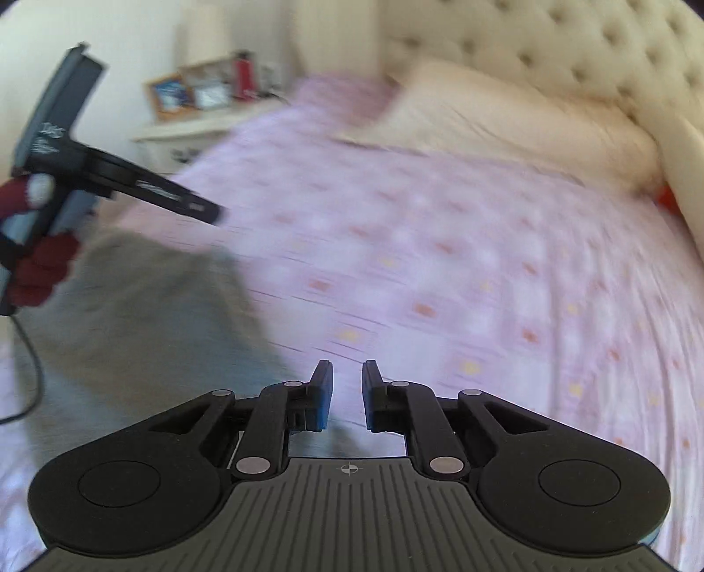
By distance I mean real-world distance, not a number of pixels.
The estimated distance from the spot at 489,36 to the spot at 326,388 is 96 cm.
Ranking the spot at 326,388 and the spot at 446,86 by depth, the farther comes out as the spot at 446,86.
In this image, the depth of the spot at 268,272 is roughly 29 cm.
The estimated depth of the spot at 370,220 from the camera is 34 cm.
